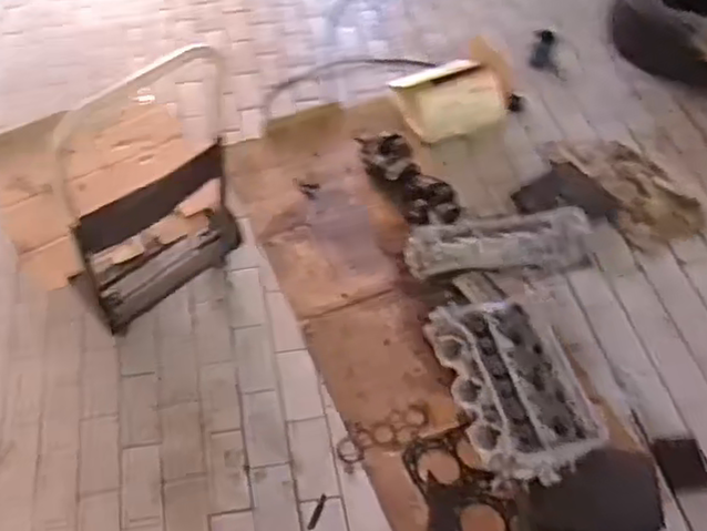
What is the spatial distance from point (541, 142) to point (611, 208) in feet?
1.021

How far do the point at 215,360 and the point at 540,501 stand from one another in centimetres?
83.3

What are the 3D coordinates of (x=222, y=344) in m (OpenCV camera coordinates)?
(-0.351, 0.210, 1.928)

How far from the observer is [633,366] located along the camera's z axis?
199.1cm

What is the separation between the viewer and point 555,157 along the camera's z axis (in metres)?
2.434

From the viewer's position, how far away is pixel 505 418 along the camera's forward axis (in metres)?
1.563

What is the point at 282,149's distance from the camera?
2473mm

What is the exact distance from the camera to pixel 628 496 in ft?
5.483

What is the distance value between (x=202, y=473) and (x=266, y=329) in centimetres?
40.9

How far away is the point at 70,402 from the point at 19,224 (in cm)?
56.6

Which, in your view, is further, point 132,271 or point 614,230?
point 614,230

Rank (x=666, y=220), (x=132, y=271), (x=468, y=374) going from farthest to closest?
(x=666, y=220)
(x=132, y=271)
(x=468, y=374)

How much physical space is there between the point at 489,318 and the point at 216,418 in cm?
70.1

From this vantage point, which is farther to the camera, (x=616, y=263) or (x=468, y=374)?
(x=616, y=263)

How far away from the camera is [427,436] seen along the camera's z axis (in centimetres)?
183.5

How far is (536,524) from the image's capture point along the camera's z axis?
5.490 ft

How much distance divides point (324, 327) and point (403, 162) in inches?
23.59

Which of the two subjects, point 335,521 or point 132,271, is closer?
point 335,521

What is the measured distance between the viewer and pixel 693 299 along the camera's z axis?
2.126m

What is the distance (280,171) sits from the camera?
98.06 inches

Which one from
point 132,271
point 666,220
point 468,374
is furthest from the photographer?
point 666,220

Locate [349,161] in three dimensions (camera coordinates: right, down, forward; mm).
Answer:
(-18, -342, 2420)

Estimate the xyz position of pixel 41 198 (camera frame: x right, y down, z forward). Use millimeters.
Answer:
(-903, -192, 2018)
